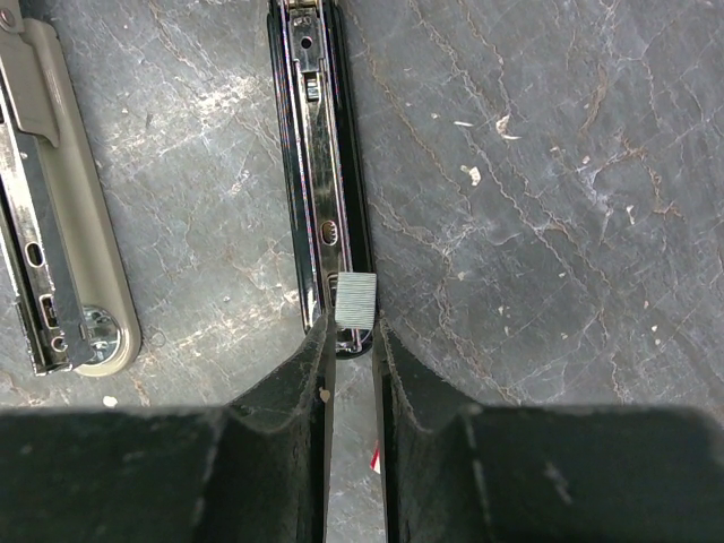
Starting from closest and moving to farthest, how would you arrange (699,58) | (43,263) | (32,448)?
(32,448) → (43,263) → (699,58)

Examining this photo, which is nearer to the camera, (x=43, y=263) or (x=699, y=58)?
(x=43, y=263)

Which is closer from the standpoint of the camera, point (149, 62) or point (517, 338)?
point (149, 62)

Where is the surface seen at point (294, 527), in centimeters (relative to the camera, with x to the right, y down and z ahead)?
(-1.0, 3.9, 6.8)

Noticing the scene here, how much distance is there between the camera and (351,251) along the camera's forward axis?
0.176 meters

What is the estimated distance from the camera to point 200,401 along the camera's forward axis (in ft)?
0.703

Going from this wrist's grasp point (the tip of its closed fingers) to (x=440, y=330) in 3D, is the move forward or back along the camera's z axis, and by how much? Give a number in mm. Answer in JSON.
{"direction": "forward", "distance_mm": 62}

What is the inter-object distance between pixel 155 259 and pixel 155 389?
6.4 centimetres

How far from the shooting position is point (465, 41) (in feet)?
0.619

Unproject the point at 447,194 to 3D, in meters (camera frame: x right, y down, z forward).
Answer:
(0.039, -0.035, 0.200)

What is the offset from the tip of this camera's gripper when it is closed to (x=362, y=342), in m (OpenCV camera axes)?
(0.003, 0.013, 0.049)

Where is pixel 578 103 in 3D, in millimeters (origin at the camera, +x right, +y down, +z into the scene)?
(97, -75, 195)

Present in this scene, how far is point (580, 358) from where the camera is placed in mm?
216

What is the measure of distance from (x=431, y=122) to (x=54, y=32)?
163 millimetres

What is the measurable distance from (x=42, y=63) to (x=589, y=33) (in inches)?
9.08

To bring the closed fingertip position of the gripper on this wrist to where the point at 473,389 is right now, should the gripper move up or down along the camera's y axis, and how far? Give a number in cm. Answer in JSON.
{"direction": "down", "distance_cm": 3.9}

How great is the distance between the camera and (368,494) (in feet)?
0.739

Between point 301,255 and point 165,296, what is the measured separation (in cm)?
6.9

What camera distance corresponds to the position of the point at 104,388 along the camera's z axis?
8.32 inches

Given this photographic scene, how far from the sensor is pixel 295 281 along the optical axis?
0.205m

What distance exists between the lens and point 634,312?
212 millimetres

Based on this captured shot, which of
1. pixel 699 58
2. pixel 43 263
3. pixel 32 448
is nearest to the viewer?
pixel 32 448

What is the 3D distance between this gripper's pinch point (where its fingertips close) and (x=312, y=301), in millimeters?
45

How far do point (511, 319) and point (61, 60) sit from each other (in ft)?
0.752

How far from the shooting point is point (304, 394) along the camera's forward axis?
0.085 m

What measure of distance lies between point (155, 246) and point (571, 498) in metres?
0.203

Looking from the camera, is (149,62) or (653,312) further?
(653,312)
